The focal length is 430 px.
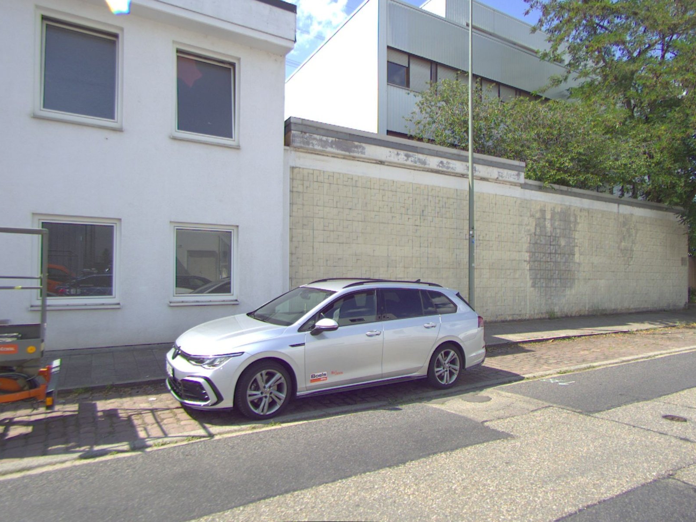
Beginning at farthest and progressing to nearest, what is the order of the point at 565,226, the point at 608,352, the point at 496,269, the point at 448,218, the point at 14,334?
1. the point at 565,226
2. the point at 496,269
3. the point at 448,218
4. the point at 608,352
5. the point at 14,334

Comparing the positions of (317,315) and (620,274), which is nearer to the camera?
(317,315)

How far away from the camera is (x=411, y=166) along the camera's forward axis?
1072 cm

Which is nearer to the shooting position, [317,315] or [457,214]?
[317,315]

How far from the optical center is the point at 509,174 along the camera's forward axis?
12.4 m

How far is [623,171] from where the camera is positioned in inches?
560

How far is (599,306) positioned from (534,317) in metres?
3.58

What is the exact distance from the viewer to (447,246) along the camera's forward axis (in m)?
11.4

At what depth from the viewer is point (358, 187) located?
9879 millimetres

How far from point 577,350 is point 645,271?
409 inches

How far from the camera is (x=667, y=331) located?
12070mm

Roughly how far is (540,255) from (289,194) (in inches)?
331

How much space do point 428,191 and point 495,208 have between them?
8.27 ft

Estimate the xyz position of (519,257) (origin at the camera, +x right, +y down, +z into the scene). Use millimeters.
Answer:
(5064, -102, 12858)

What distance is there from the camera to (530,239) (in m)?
13.1

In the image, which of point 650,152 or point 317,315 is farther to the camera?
point 650,152

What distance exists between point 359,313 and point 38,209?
519 centimetres

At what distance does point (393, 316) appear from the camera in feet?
18.5

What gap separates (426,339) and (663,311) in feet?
48.7

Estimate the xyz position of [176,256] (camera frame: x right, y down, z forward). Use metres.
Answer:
(-3.05, -0.08, 7.53)

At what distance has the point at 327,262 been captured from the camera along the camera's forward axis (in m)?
9.42

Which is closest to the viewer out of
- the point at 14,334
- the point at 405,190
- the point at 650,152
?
the point at 14,334

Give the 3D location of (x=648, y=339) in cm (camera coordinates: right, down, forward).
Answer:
(728, 183, 1063)
